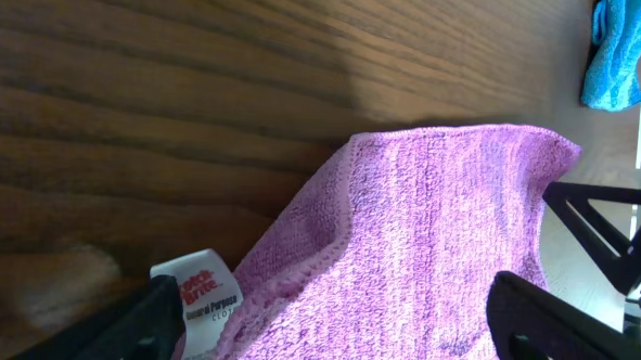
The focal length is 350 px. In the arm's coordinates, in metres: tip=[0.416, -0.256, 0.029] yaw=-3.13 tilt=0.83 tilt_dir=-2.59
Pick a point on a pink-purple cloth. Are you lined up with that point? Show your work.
Pink-purple cloth: pixel (370, 268)
Where the gripper would land, going straight down: (265, 262)
Gap right in the picture ≈ 0.056 m
Gap up in the picture ≈ -0.017 m
Picture right, in the arm's axes = (cos(yaw), sin(yaw)) = (cos(-3.13), sin(-3.13)) = (-1.000, -0.012)
Picture up, in the arm's axes = (-sin(yaw), cos(yaw)) = (0.012, -1.000)
Move = gap right · picture right + gap up · picture up = 0.056 · (-1.000, -0.012) + (-0.017) · (0.012, -1.000) = (-0.056, 0.016) m
Target = tip + move = (0.416, -0.256) + (-0.056, 0.016) = (0.360, -0.240) m
Distance to move = √((-0.056)² + 0.016²) = 0.058 m
Lined up (within 0.02 m)? 0.058 ≥ 0.02, so no
